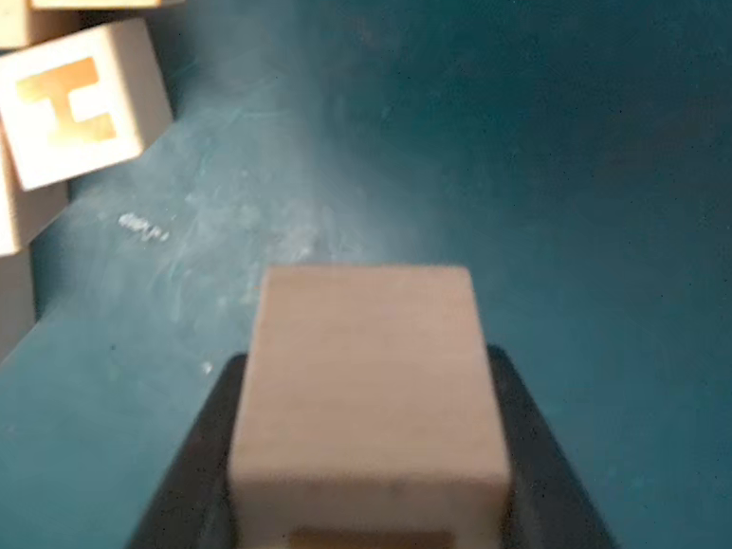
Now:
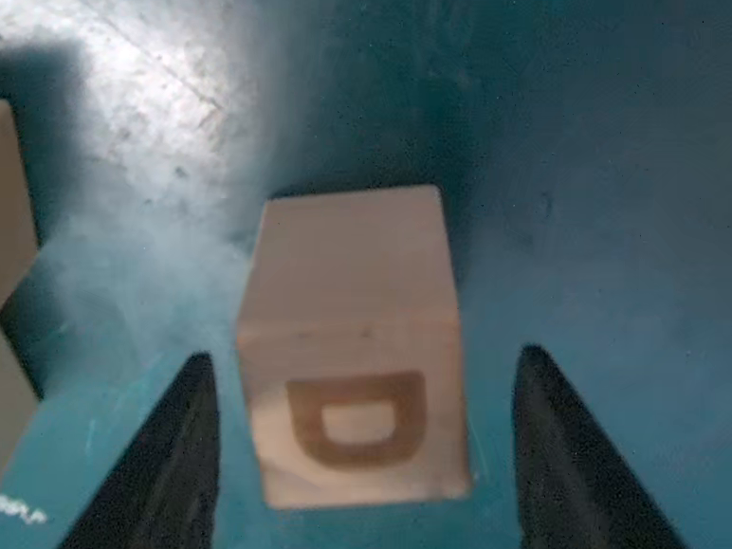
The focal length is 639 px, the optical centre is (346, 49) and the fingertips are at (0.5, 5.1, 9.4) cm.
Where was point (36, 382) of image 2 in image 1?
[173, 104]
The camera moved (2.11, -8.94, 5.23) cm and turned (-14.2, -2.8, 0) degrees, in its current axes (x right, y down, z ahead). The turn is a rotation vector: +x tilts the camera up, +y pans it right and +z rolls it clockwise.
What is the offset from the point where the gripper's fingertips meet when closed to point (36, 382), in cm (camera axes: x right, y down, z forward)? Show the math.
Match in image 1: (173, 104)
Lens distortion: small
With the camera's turn undone = (173, 104) rotated by (14.2, 2.8, 0) degrees = (205, -55)
Parallax in y = -55 - 382 = -437 px
Pixels from centre = -55 - 49 = -104 px
Depth = (focal length × move down - pixels from centre × move ahead) / parallax = (639 × (-8.94) - (-104) × 5.23) / (-437) = (-5712.66 - (-543.92)) / (-437) = -5168.74 / (-437) = 11.8 cm
Right of the camera ≈ -5.7 cm
Down from the camera ≈ 5.8 cm
From the fingertips = (right, down, depth) - fingertips = (-5.7, 5.8, 11.8) - (0.5, 5.1, 9.4) = (-6.2, 0.7, 2.4) cm
Between the fingers? no
